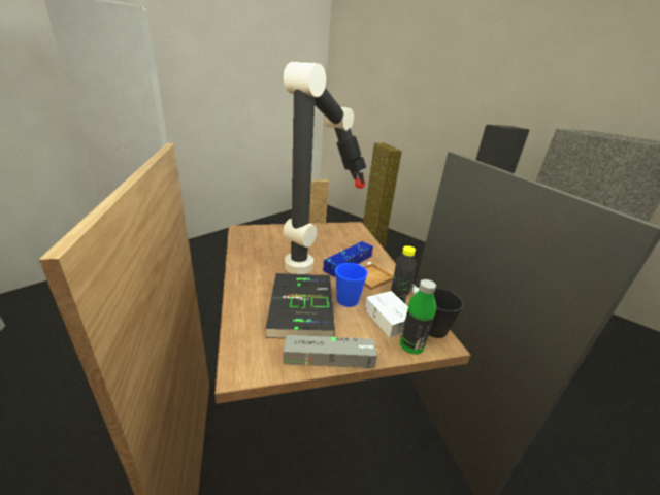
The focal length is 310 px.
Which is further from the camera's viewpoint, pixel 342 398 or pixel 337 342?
pixel 342 398

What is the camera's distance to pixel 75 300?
40.8cm

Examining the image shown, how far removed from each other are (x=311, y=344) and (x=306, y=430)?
0.976 m

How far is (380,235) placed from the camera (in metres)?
2.320

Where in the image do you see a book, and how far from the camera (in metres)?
[300,306], 0.747 metres

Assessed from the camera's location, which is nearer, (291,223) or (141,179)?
(141,179)

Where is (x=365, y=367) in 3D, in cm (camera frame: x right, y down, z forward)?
(7.2, 24.3, 63.3)

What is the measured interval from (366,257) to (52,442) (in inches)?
57.84

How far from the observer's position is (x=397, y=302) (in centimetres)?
77.0

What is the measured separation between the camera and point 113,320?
0.518 metres

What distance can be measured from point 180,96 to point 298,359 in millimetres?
2497

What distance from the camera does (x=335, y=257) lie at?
0.946 metres

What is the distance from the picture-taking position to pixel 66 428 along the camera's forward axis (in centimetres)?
131.3

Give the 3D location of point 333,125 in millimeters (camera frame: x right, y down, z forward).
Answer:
(12, -394, 1010)

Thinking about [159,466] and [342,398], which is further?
[342,398]

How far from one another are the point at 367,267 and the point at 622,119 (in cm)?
222.8

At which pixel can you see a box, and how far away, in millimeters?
[387,312], 731 millimeters

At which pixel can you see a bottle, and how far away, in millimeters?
(403, 272), 829 millimeters

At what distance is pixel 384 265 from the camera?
3.303 ft

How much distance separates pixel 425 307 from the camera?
0.623 m
